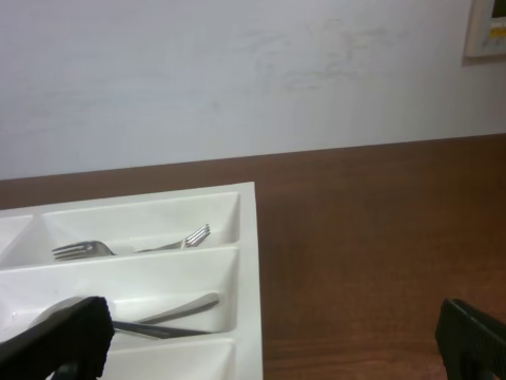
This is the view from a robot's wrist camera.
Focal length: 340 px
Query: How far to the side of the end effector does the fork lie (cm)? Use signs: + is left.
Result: 21.3
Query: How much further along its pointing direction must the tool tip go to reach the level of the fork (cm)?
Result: 25.1
